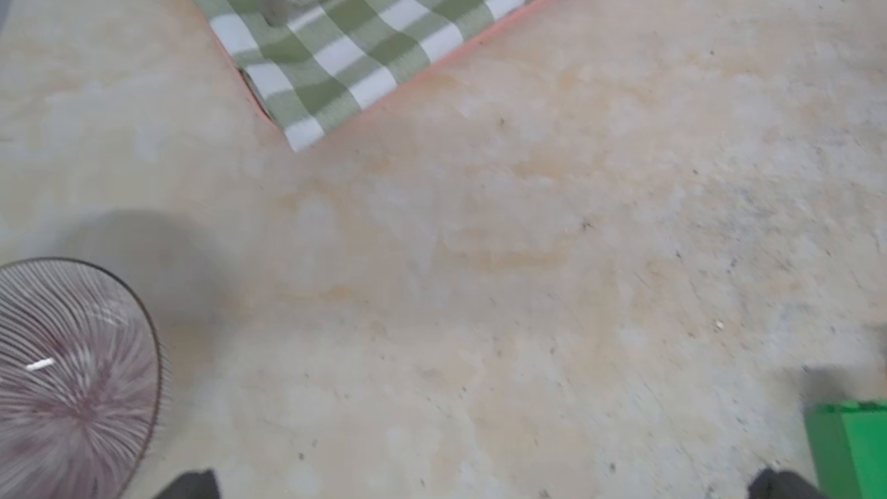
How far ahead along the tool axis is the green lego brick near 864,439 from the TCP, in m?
0.108 m

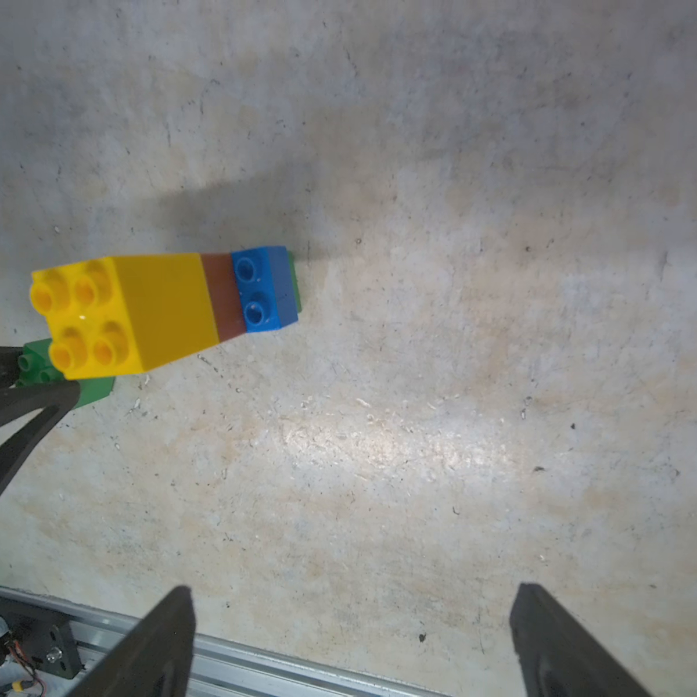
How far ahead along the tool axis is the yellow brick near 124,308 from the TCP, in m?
0.044 m

